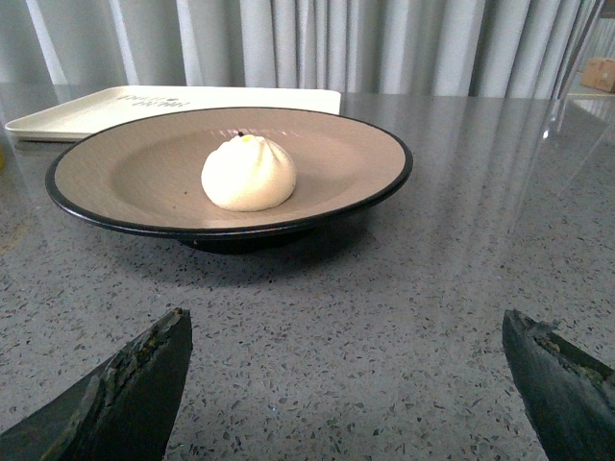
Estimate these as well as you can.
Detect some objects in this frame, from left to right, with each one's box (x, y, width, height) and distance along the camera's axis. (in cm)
1. white curtain: [0, 0, 596, 98]; 64.2 cm
2. white tray: [5, 85, 336, 56]; 49.6 cm
3. brown bowl: [46, 108, 366, 135]; 26.5 cm
4. white steamed bun: [202, 134, 95, 77]; 21.8 cm

